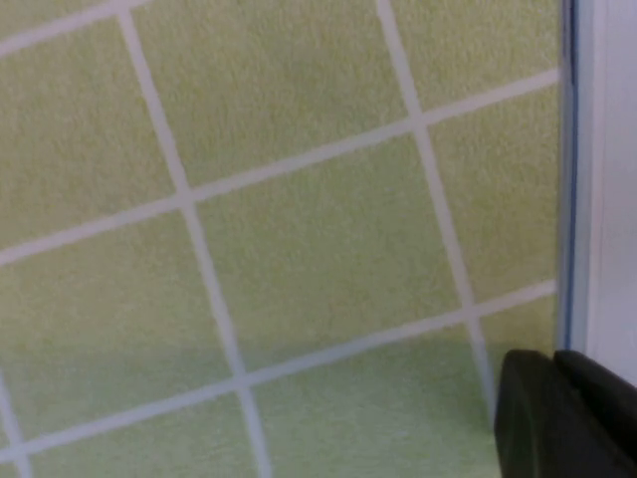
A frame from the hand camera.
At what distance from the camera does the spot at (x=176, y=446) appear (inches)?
6
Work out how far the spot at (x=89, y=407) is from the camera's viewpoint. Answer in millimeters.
142
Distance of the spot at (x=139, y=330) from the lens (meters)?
0.14
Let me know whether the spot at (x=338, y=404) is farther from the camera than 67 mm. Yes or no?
Yes
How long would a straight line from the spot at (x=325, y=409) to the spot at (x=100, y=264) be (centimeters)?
6
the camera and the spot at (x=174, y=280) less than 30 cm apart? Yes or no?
Yes
